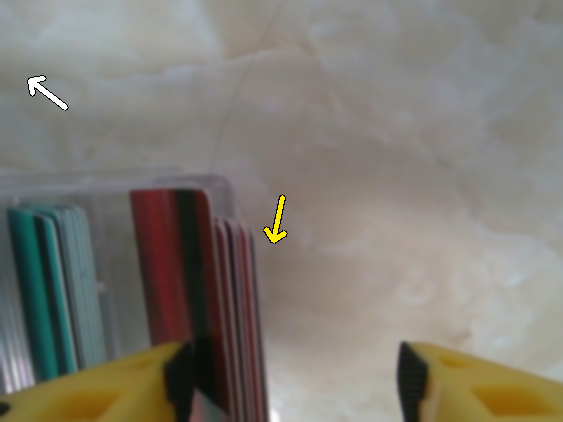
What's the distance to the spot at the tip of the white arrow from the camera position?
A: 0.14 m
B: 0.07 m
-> A
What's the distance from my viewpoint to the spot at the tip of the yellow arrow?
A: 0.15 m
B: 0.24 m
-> A
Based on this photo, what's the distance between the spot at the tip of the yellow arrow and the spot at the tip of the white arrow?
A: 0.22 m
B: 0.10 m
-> B
